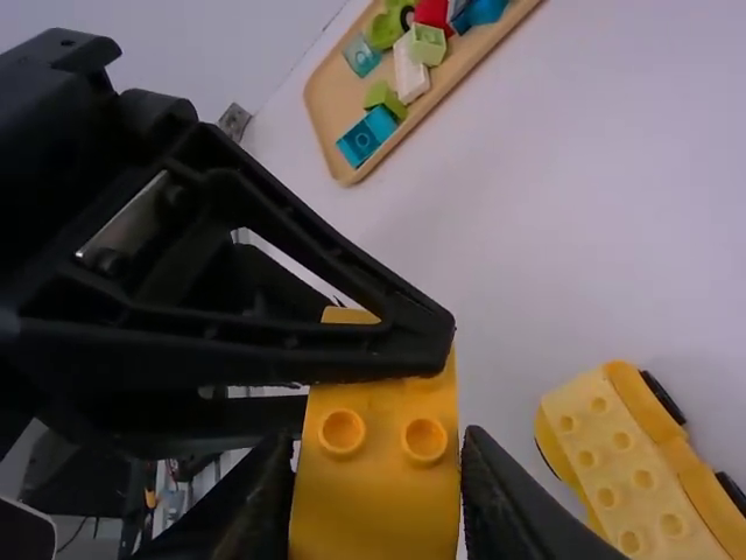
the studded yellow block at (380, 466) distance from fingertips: 0.013 m
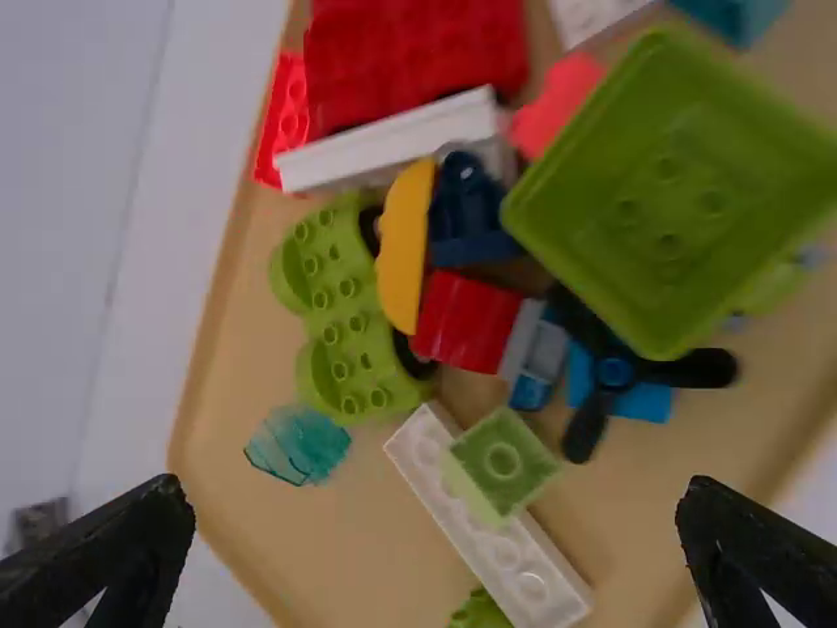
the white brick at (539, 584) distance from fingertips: 0.122 m
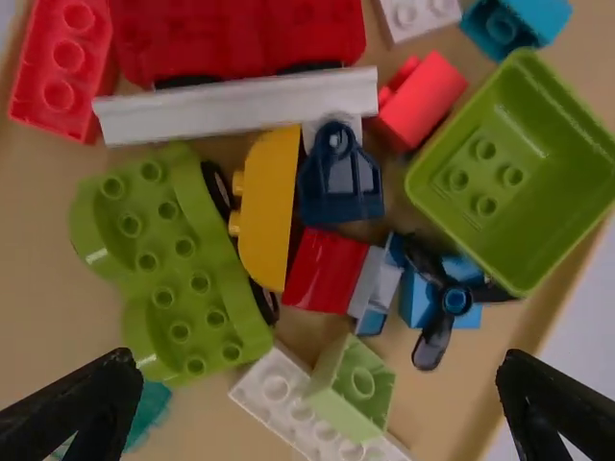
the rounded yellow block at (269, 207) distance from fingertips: 0.070 m
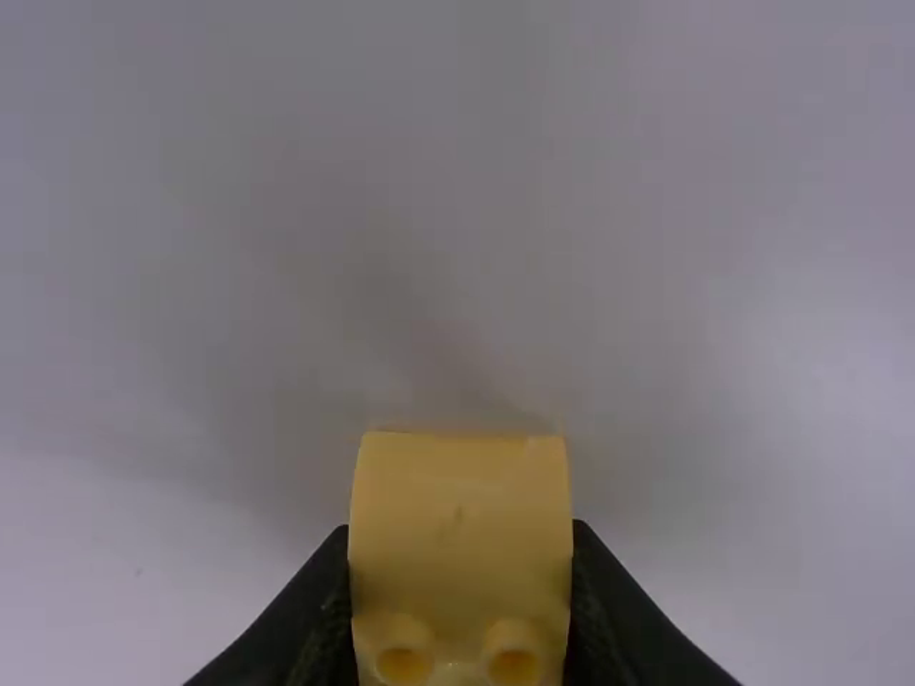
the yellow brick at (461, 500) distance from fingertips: 0.020 m
